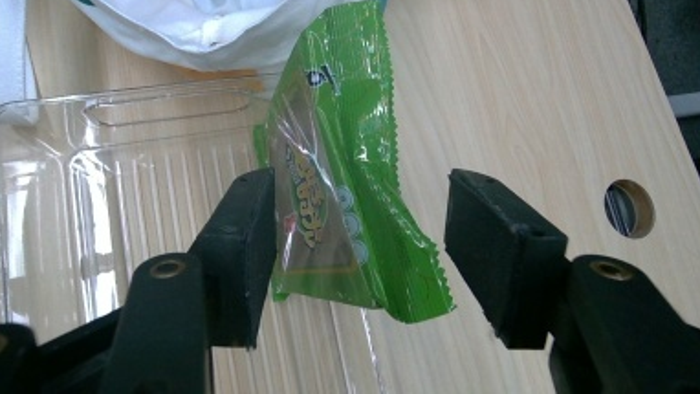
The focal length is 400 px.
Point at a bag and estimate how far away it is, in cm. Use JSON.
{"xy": [145, 4], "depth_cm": 25.0}
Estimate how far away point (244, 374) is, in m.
0.244
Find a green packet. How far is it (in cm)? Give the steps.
Location: (356, 255)
Endpoints: (299, 36), (365, 307)
Apparent span = √((365 - 299)² + (307 - 36)²) = 279 px
Actual span ≈ 10.4 cm
Distance = focal length · actual span / apparent span = 400 · 10.4 / 279 = 14.9 cm
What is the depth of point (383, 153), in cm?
14.0
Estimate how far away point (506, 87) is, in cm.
32.8
